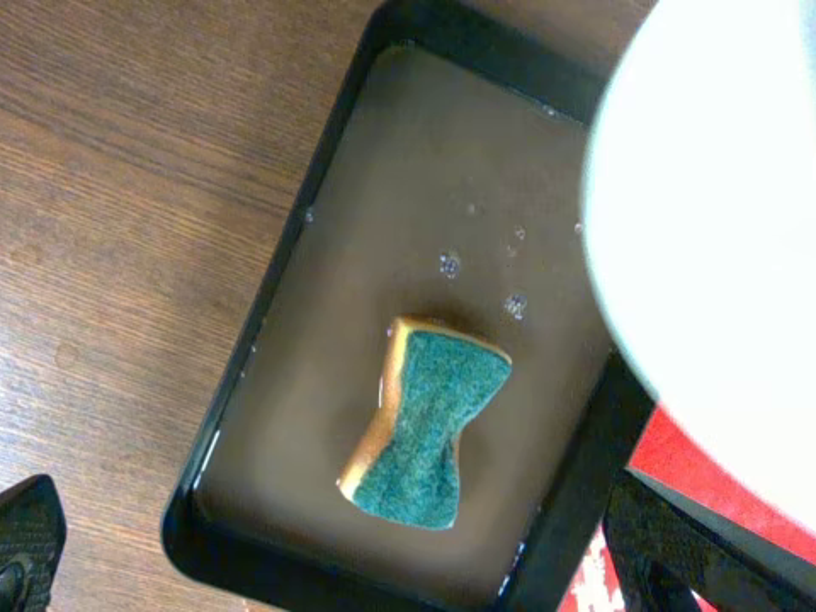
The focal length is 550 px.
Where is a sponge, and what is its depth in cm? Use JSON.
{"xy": [444, 371], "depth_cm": 25.0}
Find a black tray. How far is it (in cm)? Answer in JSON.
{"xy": [228, 560], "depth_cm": 26.3}
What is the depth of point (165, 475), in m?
0.275
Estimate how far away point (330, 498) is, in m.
0.280
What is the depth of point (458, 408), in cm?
25.5
